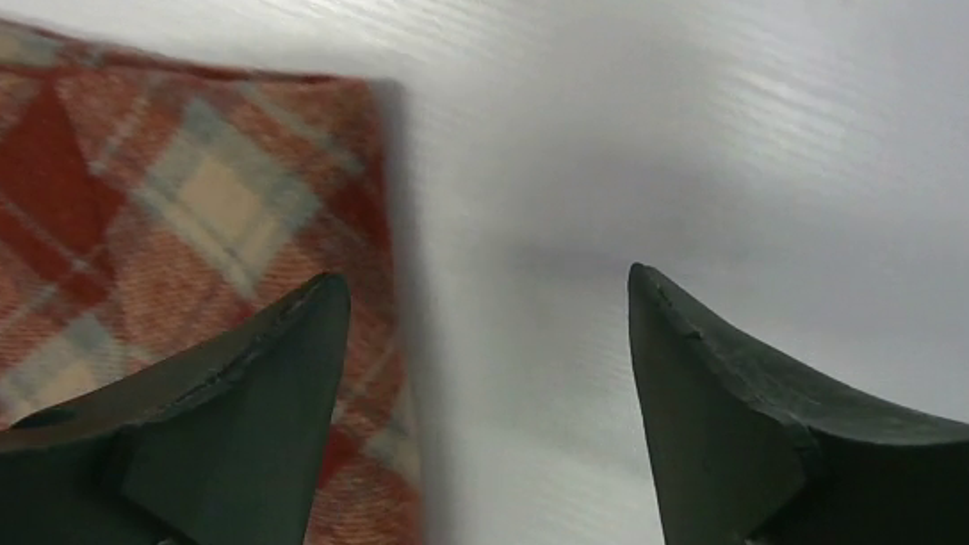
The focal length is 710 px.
To reach the cloth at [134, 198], the hand has to go left.
Moving straight along its axis, the tool tip reaches the level of the cloth after 4.0 cm.
